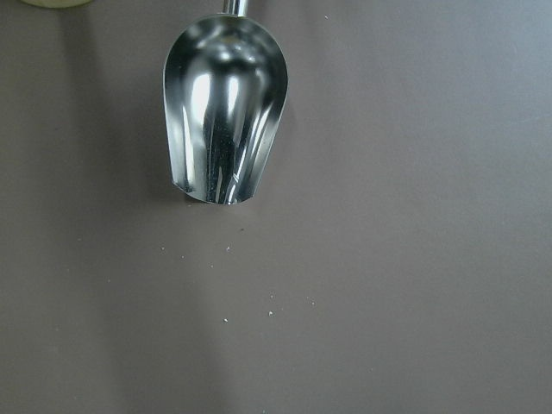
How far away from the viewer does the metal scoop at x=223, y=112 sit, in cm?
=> That's 31.7 cm.
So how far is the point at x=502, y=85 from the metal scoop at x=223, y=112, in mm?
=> approx 247 mm
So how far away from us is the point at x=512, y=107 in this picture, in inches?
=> Roughly 13.9 in.
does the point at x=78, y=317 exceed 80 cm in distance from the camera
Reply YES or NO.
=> NO
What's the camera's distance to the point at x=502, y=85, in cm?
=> 35.3 cm or so.
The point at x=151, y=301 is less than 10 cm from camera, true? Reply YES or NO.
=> NO
